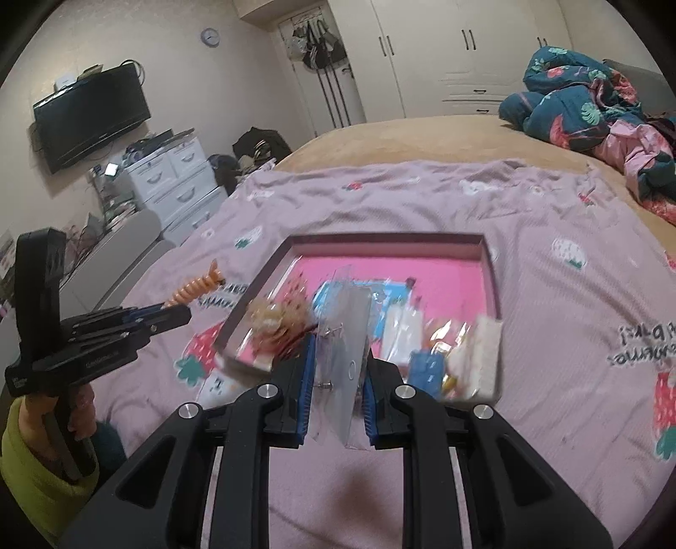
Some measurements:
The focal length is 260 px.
| depth at the spot at (226, 149) | 1975 mm. |
| the spot at (470, 81) vs the spot at (182, 282) depth delta | 1176 mm. |
| distance the spot at (470, 81) to the spot at (376, 147) | 1874 mm. |
| farthest of the spot at (377, 187) and the spot at (376, 147) | The spot at (376, 147). |
| the spot at (124, 194) vs the spot at (504, 240) nearer camera | The spot at (504, 240). |
| distance the spot at (226, 149) to the spot at (182, 282) | 2017 mm. |
| Euclidean the spot at (377, 187)–the spot at (504, 240) | 313 mm. |
